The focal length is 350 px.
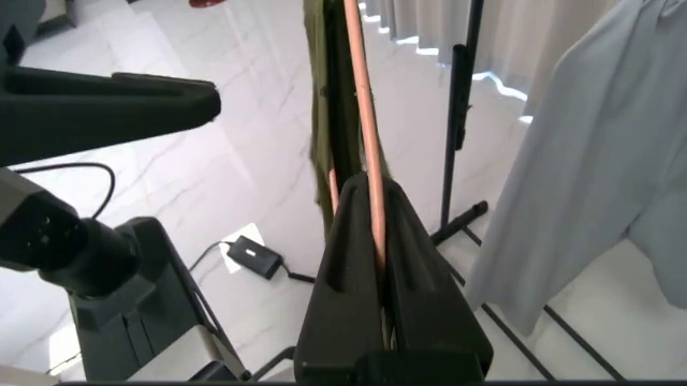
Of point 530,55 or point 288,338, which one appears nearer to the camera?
point 288,338

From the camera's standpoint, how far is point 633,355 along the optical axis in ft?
3.069

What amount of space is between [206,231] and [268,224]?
10.69 inches

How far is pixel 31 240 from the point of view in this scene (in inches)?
13.50

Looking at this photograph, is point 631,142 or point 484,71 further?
point 484,71

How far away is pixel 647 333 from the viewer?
0.958 m

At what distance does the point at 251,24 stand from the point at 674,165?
250.9cm

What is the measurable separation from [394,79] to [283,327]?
1.290 m

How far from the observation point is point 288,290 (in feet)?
4.017

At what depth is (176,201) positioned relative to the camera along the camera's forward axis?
1.559 meters

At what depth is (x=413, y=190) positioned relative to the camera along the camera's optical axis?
4.550ft

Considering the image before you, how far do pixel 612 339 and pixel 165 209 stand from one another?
5.553ft

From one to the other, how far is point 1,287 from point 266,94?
1.495m

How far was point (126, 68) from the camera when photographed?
2.401m

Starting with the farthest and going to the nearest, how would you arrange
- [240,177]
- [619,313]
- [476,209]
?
[240,177], [476,209], [619,313]

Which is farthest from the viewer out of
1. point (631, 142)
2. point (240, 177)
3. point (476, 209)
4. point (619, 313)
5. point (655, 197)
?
point (240, 177)

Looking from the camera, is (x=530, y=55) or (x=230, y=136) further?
(x=230, y=136)

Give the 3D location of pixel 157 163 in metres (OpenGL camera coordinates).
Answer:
(-0.929, 0.140, -1.726)

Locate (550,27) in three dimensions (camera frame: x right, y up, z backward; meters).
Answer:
(0.735, 0.581, -1.214)

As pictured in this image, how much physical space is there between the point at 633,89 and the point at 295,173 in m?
1.308

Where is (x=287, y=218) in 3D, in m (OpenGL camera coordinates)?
(-0.223, -0.108, -1.406)

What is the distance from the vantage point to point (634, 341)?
954 millimetres

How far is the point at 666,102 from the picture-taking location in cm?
32.2
